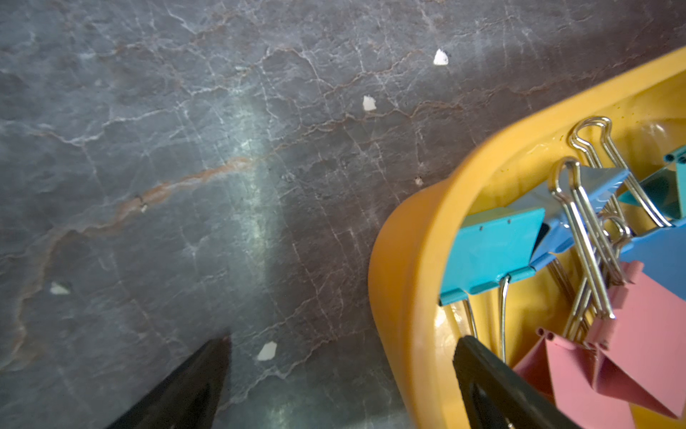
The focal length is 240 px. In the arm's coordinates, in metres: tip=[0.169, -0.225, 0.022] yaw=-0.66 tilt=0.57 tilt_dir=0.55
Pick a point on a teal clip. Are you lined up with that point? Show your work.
Teal clip: at (494, 242)
Where the gripper would land: (333, 332)
Offset right in the picture ≈ 0.063 m
Offset up in the picture ≈ 0.040 m
Picture right, in the arm's axes = (cos(yaw), sin(yaw)) = (cos(-0.66), sin(-0.66)) = (0.790, -0.613)
Picture up, in the arm's axes = (-sin(yaw), cos(yaw)) = (0.613, 0.790)
Move = offset right × picture right + offset up × picture up = 0.063 × (0.790, -0.613) + 0.040 × (0.613, 0.790) = (0.074, -0.007) m
New position = tip + move = (0.169, -0.225) + (0.074, -0.007) = (0.243, -0.232) m
Length of the move = √(0.074² + (-0.007)²) = 0.074 m
Lined up (within 0.02 m)? 0.074 ≥ 0.02, so no
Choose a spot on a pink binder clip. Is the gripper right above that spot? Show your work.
Pink binder clip: at (625, 337)
Where the gripper would land: (333, 332)
Offset right in the picture ≈ 0.114 m
Offset up in the picture ≈ 0.003 m
Picture right, in the arm's axes = (cos(yaw), sin(yaw)) = (cos(-0.66), sin(-0.66)) = (0.790, -0.613)
Picture up, in the arm's axes = (-sin(yaw), cos(yaw)) = (0.613, 0.790)
Move = offset right × picture right + offset up × picture up = 0.114 × (0.790, -0.613) + 0.003 × (0.613, 0.790) = (0.092, -0.068) m
New position = tip + move = (0.169, -0.225) + (0.092, -0.068) = (0.261, -0.293) m
Length of the move = √(0.092² + (-0.068)²) = 0.114 m
Lined up (within 0.02 m)? 0.114 ≥ 0.02, so no
